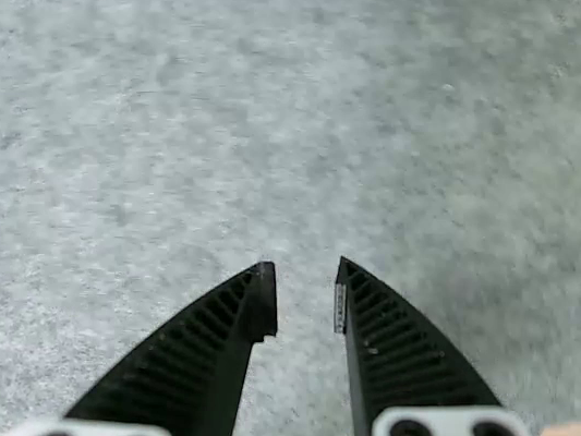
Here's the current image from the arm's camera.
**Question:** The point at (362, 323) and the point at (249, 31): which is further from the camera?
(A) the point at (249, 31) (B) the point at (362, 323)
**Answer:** A

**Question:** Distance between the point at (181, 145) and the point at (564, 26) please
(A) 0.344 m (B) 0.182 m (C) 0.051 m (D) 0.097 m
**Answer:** B

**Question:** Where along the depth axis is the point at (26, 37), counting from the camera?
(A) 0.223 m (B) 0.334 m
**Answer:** A

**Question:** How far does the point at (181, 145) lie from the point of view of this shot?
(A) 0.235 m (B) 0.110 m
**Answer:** A

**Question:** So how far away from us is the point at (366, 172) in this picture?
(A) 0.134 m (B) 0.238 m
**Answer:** B

